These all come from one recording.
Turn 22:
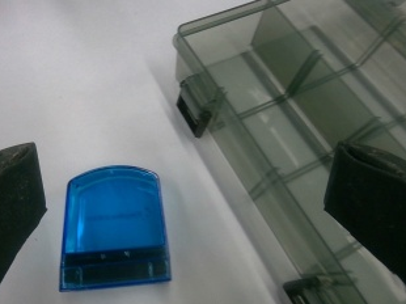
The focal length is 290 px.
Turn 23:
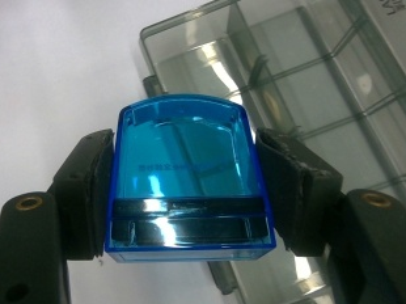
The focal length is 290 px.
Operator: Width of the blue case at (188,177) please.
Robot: 4.7 cm
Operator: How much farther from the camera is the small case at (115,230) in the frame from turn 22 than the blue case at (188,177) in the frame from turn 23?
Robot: 4.6 cm
